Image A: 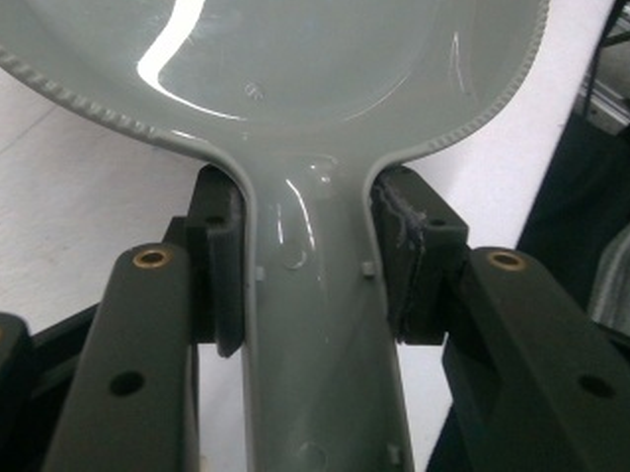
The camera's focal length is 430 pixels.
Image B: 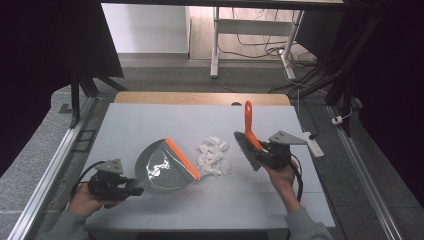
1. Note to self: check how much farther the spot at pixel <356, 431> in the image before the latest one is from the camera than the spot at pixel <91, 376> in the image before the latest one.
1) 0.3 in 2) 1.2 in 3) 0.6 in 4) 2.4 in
2)
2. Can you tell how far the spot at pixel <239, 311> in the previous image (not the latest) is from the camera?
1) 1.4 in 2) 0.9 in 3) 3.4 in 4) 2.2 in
3)
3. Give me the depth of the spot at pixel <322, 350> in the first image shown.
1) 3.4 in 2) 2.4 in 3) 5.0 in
1)
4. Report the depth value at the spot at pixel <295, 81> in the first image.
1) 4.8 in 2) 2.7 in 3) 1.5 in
1)
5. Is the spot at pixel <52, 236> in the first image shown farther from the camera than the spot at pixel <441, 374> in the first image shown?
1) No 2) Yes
1)
